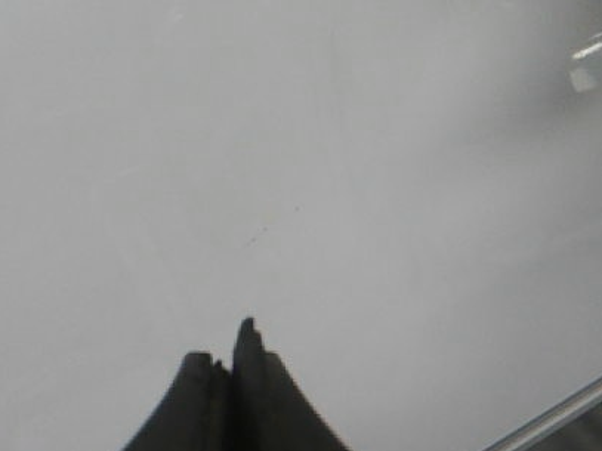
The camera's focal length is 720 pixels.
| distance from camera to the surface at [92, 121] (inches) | 11.3 |
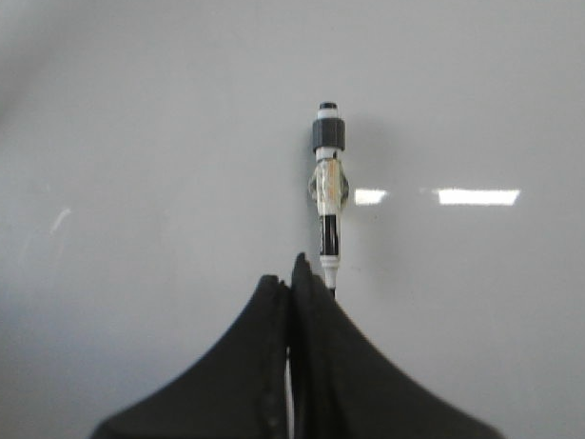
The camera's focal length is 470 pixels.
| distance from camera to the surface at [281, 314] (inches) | 4.2 |
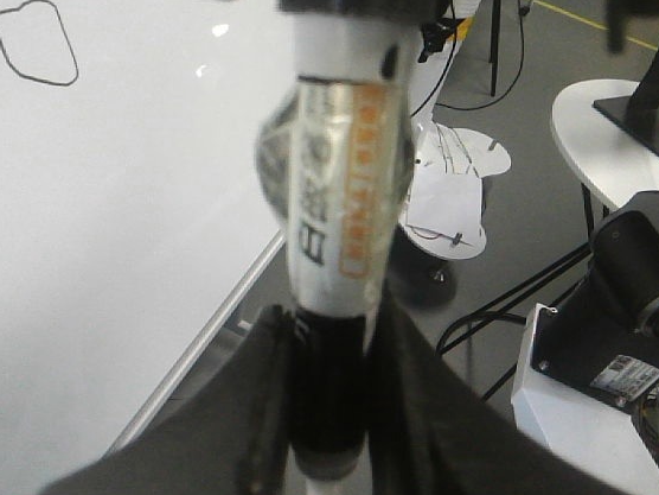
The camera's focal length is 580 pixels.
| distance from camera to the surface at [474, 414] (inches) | 3.2 |
